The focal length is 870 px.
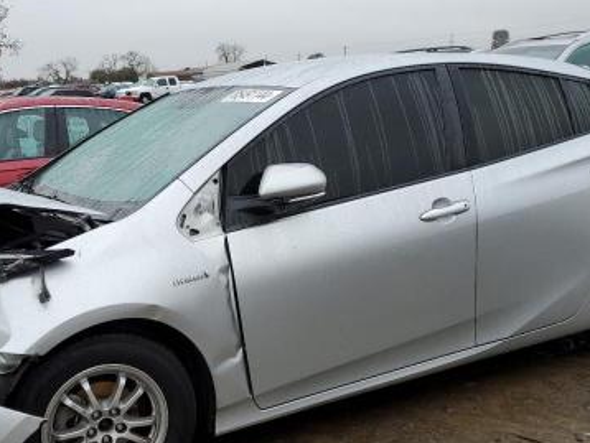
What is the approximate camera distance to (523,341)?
14.1 ft

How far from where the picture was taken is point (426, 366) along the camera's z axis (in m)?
3.95

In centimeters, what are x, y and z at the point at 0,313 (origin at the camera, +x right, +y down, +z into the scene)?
(-104, 33, 299)

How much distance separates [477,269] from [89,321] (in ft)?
6.02

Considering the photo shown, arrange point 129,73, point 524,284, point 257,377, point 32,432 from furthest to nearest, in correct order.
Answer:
point 129,73 > point 524,284 > point 257,377 > point 32,432

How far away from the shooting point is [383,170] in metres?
3.88

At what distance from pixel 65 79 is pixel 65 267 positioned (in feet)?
172

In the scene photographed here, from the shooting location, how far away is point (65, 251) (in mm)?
3131

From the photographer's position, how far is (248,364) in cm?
342

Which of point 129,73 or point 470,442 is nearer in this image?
point 470,442

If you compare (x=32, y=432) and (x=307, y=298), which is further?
(x=307, y=298)

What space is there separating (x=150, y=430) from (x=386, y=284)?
3.85 ft

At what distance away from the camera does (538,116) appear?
175 inches

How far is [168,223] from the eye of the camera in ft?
11.0

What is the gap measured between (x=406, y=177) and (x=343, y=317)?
0.73 meters

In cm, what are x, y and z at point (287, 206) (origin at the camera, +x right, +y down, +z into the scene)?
(-3, -6, 356)

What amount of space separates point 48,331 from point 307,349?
43.4 inches

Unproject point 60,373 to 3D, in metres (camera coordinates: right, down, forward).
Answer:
(-0.83, 0.54, 2.99)

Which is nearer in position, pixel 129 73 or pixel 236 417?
pixel 236 417

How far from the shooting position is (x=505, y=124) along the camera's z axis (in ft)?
14.2

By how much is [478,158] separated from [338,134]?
2.42 ft

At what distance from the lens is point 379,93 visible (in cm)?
404

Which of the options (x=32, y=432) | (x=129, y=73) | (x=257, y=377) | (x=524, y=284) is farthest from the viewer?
(x=129, y=73)
